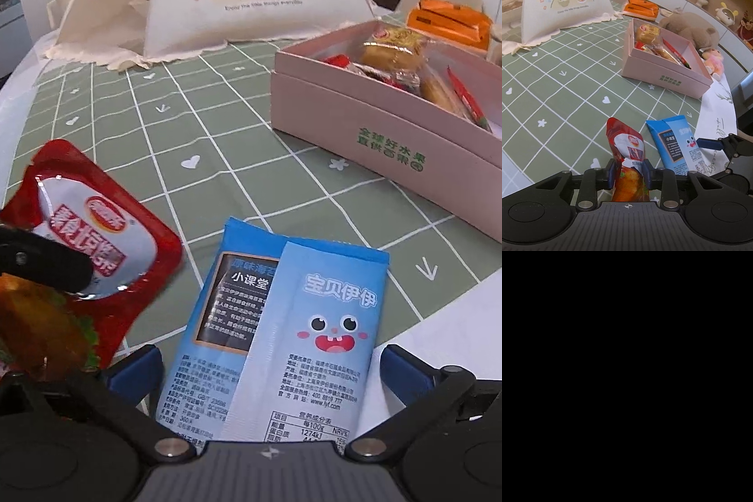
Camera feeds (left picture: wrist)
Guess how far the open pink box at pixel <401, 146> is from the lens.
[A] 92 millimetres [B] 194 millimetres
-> [B]
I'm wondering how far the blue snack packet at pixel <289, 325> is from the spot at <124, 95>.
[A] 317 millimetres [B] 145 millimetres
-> [A]
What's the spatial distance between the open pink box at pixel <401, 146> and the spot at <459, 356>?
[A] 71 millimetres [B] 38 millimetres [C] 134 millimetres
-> [C]
